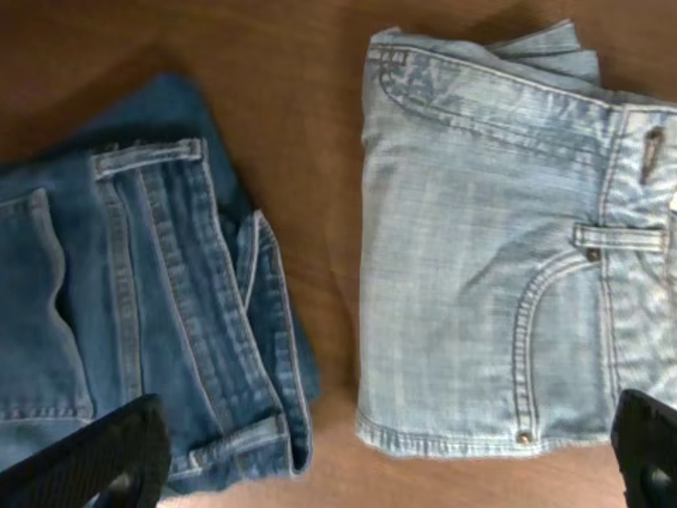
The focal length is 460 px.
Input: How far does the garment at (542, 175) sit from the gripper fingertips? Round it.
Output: 0.20 metres
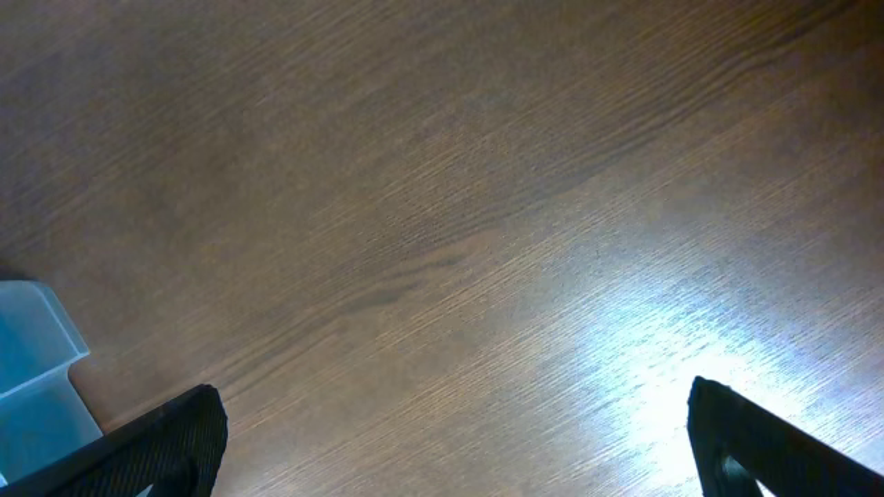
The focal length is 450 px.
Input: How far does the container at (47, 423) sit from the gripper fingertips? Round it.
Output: 0.35 metres
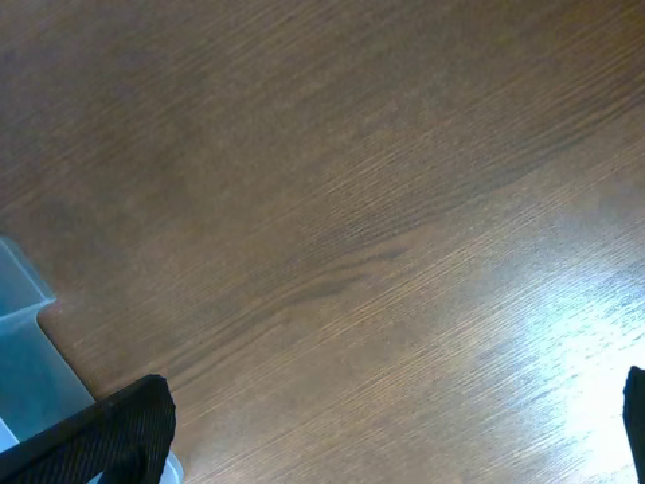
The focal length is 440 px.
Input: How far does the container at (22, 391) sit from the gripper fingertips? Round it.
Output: 0.30 metres
